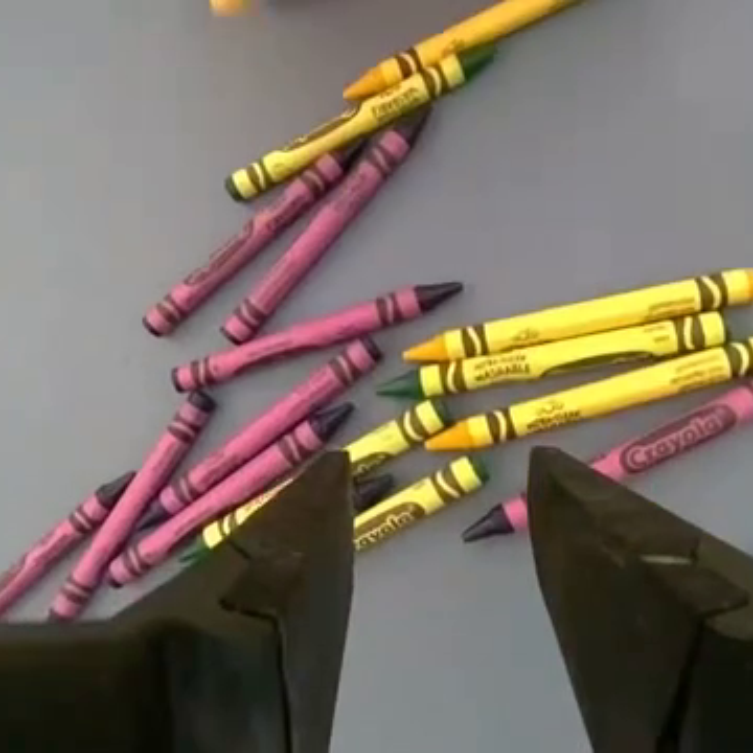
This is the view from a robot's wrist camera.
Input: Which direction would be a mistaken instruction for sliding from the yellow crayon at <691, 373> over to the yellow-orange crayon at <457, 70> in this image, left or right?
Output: right
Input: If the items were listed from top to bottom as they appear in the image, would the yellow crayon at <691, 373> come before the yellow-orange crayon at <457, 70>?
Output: no
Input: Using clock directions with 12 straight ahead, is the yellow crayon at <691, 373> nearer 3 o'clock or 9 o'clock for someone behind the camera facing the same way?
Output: 3 o'clock
